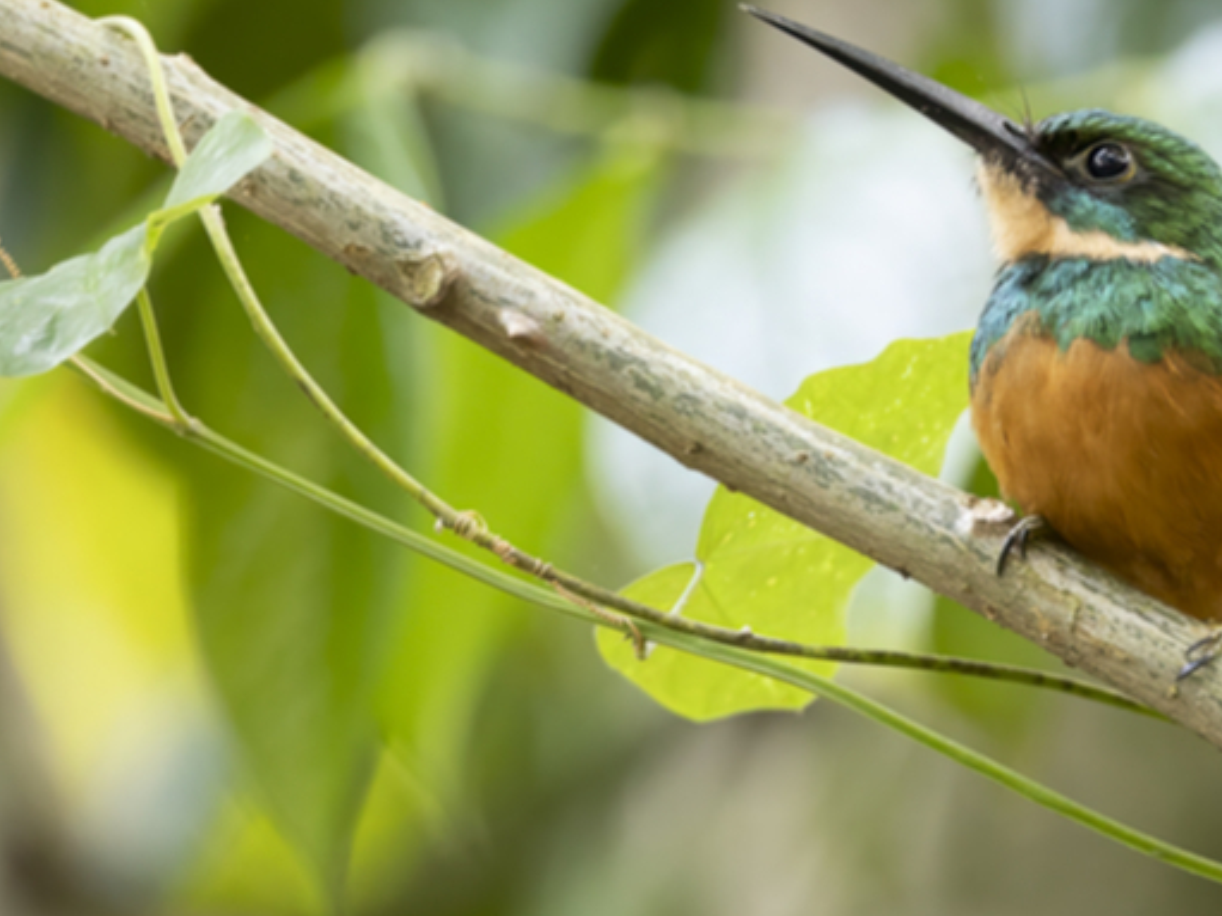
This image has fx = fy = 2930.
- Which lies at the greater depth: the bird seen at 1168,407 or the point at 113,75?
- the bird seen at 1168,407
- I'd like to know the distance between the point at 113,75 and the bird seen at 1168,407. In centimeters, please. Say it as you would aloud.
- seventeen centimetres
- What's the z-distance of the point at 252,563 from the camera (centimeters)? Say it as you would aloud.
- fifty-nine centimetres
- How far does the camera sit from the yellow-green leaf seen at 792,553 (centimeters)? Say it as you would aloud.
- forty-one centimetres
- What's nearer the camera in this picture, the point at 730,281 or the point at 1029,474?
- the point at 1029,474
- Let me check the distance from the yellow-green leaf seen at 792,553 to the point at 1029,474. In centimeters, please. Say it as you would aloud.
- six centimetres
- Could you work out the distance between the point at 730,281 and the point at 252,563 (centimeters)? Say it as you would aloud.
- eleven centimetres
